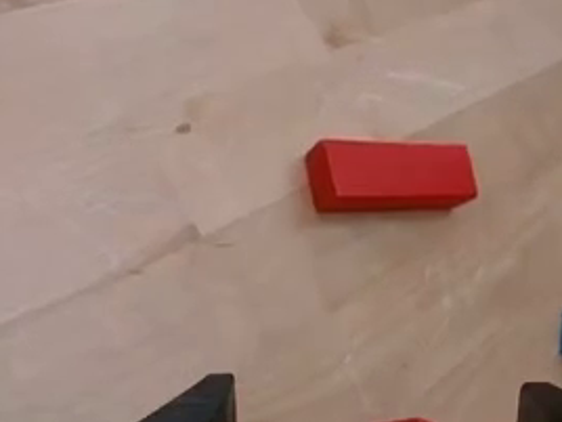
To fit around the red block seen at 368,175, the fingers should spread 3 centimetres.
